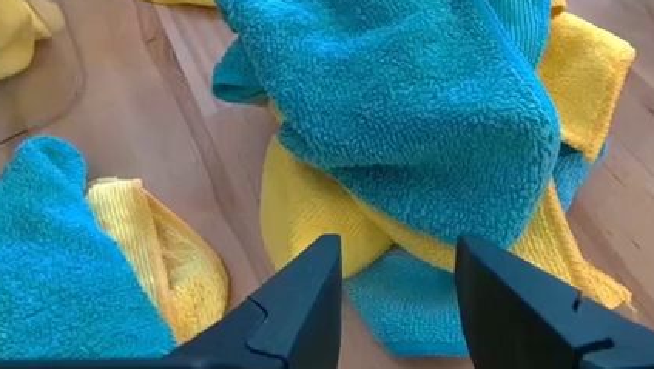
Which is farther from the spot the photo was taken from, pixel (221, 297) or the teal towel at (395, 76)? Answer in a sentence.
It's pixel (221, 297).
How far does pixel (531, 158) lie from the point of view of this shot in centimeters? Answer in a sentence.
It's about 17 cm away.
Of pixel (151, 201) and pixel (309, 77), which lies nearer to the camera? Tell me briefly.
Pixel (309, 77), by the look of it.
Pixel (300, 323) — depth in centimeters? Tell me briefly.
Looks like 7 cm.
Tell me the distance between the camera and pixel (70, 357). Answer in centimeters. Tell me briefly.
19 cm or so.
